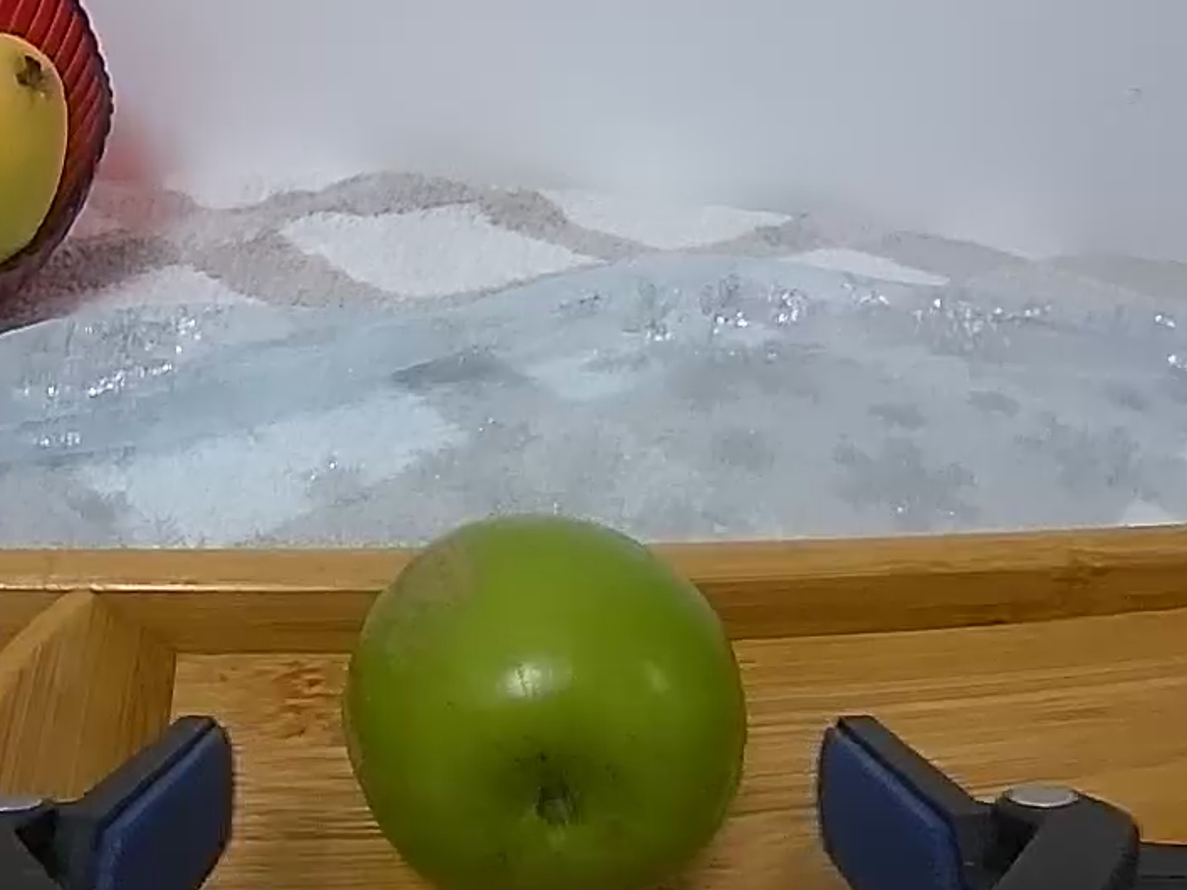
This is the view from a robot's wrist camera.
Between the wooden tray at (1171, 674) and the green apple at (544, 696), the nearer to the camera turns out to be the green apple.
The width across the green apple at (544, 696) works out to 2.1 inches.
